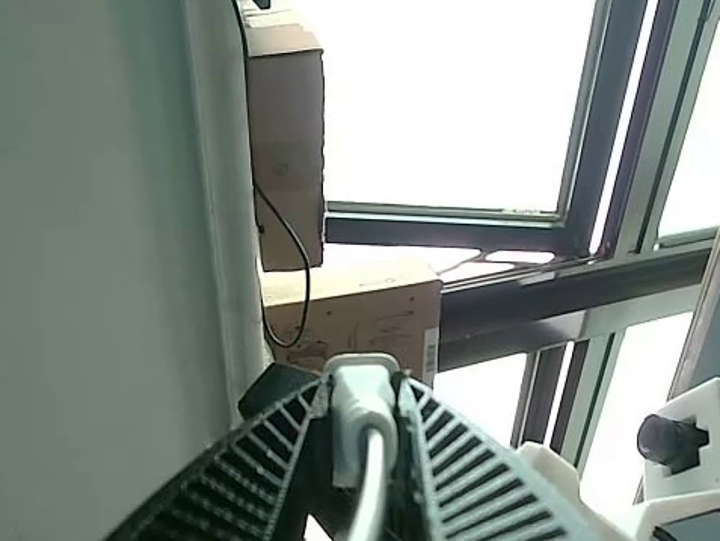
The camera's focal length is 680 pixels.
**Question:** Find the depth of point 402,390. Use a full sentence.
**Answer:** The estimated depth of point 402,390 from the camera is 124 mm.

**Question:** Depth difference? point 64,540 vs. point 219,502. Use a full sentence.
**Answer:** The depth of point 64,540 minus the depth of point 219,502 comes out to 520 mm.

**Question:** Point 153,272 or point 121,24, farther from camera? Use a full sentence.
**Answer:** As for point 153,272 and point 121,24, the farther away is point 153,272.

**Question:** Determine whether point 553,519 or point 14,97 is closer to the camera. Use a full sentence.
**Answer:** Of point 553,519 and point 14,97, the camera is closer to point 553,519.

